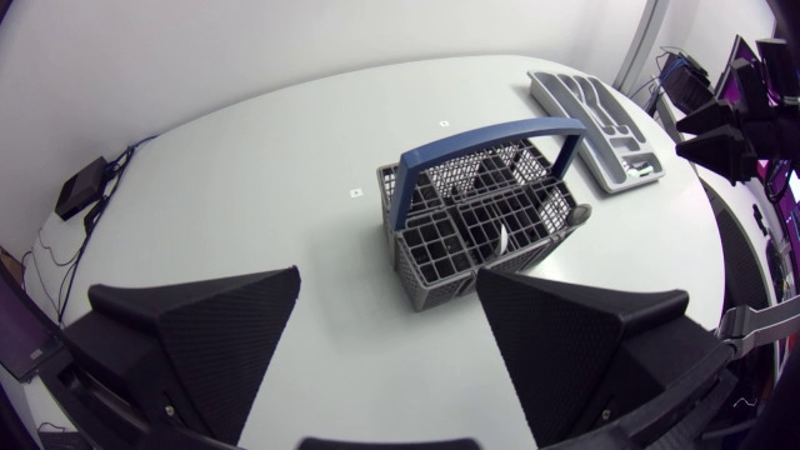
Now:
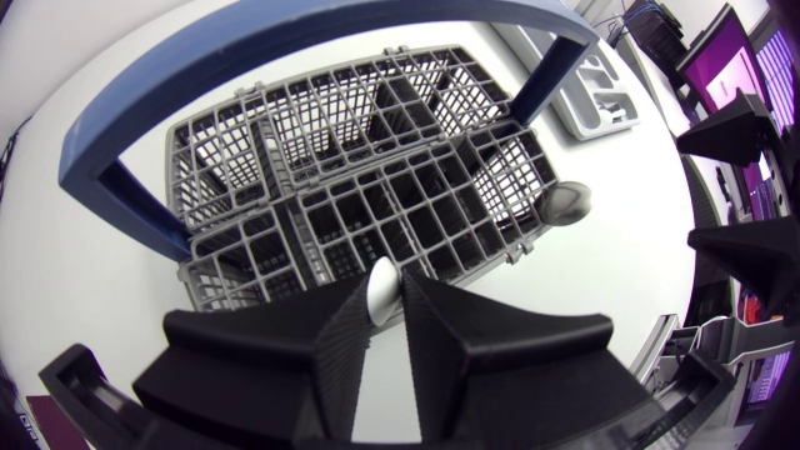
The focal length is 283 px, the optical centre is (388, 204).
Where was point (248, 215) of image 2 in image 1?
[434, 212]
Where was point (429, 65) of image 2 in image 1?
[509, 148]
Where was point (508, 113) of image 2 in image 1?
[550, 173]
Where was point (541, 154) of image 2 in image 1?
[569, 193]
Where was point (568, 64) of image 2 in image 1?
[573, 147]
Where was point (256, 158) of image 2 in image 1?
[433, 188]
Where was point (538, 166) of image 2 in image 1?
[567, 200]
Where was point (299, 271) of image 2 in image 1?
[460, 236]
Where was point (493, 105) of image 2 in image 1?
[543, 169]
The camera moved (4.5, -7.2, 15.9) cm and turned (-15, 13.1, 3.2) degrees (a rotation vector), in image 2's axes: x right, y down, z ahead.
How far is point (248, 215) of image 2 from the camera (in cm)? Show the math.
In image 1: (434, 212)
Lens distortion: too large to triangulate
Depth ≈ 11.9 cm
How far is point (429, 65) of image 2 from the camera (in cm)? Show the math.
In image 1: (509, 148)
Lens distortion: too large to triangulate
Depth ≈ 18.4 cm
